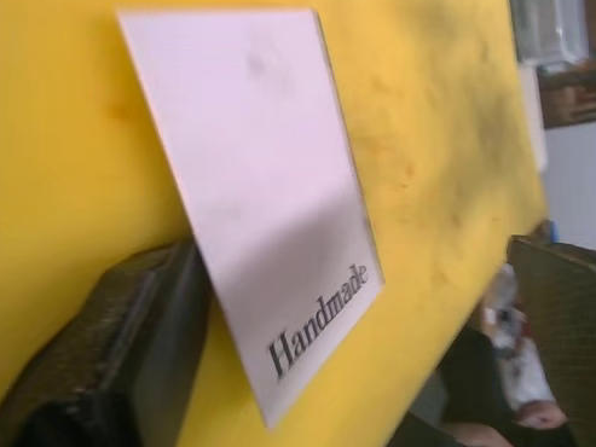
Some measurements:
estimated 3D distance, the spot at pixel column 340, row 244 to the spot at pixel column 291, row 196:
0.022 meters.
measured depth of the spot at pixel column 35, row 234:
0.071 meters.
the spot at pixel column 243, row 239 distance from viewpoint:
0.089 meters.
